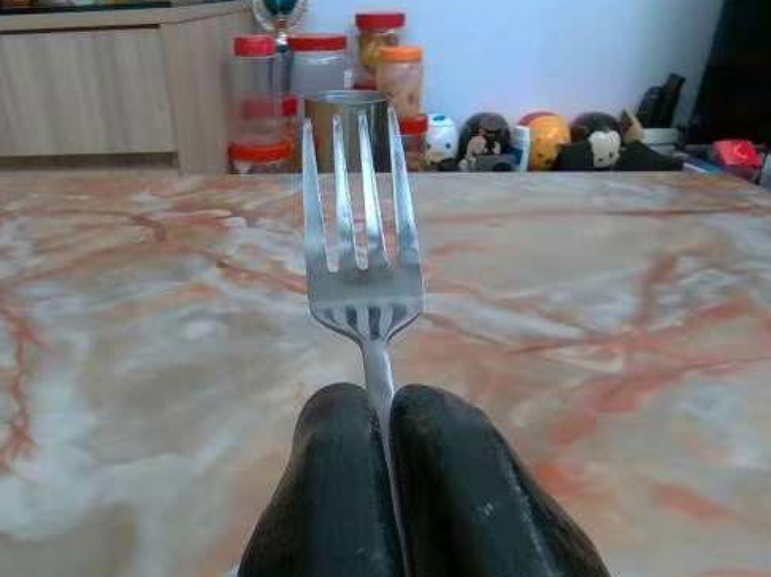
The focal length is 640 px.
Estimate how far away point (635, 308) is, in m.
0.41
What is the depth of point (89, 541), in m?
0.25
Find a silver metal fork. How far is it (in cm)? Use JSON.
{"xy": [368, 305], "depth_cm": 12.9}
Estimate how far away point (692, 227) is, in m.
0.54
